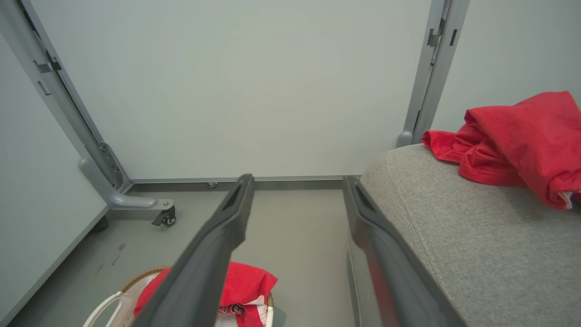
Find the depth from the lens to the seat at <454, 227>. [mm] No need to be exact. ~241 millimetres
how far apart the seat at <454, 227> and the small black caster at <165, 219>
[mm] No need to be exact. ~734 millimetres
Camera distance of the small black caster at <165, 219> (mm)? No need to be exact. ~693 millimetres
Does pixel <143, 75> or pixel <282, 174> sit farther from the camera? pixel <282, 174>
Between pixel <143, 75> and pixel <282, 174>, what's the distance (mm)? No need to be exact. ~495 millimetres
